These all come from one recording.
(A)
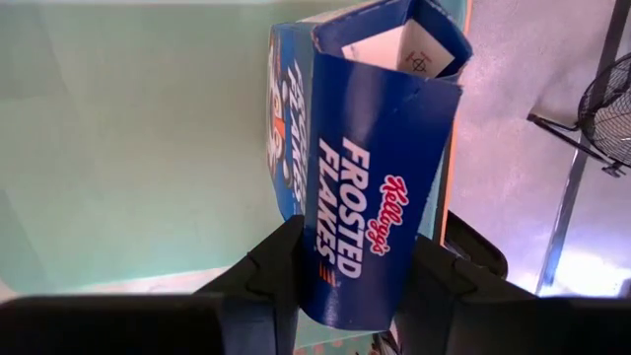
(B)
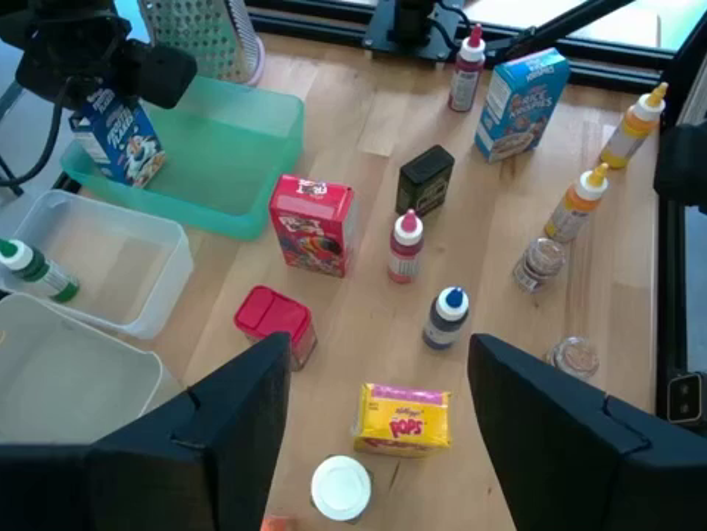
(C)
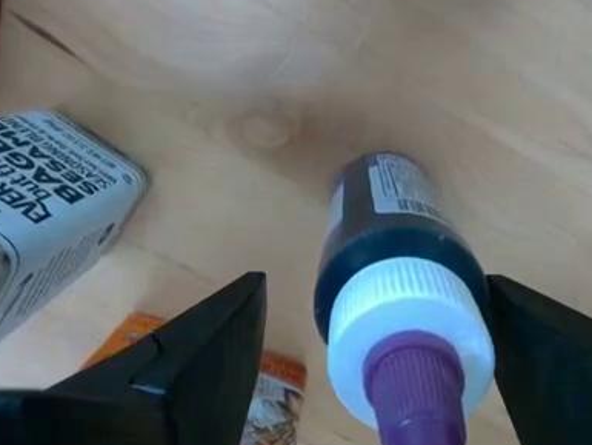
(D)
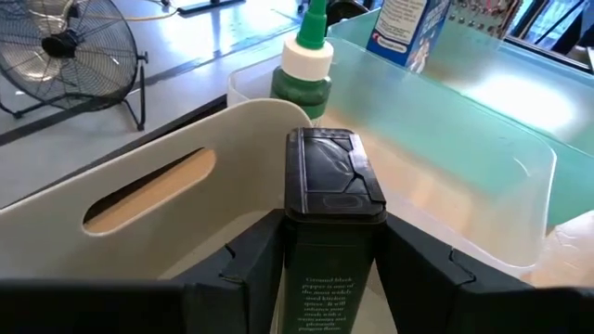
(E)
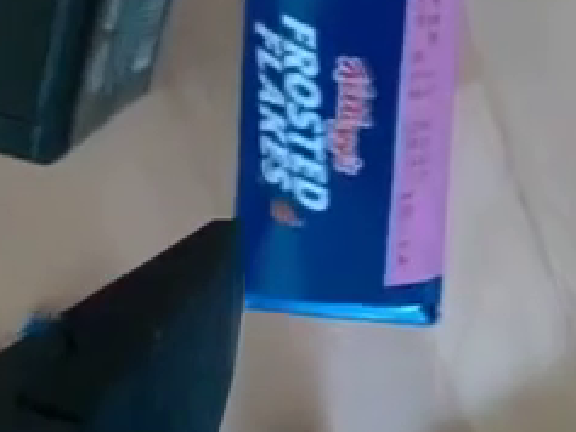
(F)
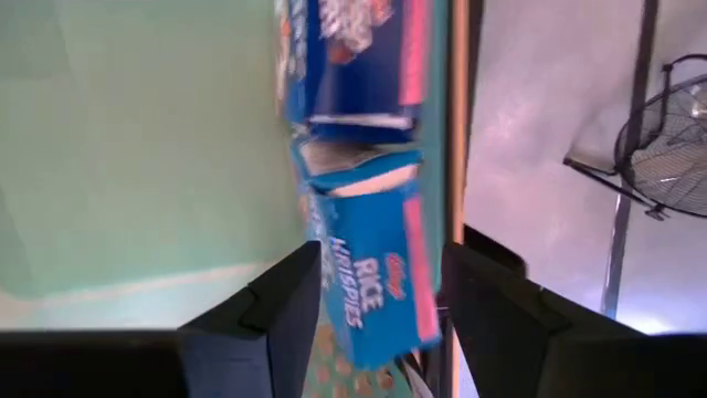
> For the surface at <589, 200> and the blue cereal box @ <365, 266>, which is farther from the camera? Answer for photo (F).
The surface at <589, 200>.
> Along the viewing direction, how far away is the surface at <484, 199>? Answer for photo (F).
Approx. 128.2 cm.
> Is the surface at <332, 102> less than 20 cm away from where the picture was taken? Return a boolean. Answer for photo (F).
True
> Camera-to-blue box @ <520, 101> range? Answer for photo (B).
Approx. 53.5 cm.
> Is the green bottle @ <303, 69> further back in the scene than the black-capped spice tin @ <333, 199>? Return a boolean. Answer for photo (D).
True
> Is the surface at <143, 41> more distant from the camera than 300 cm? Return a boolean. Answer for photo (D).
False
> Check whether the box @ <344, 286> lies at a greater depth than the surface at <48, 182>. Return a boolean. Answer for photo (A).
False
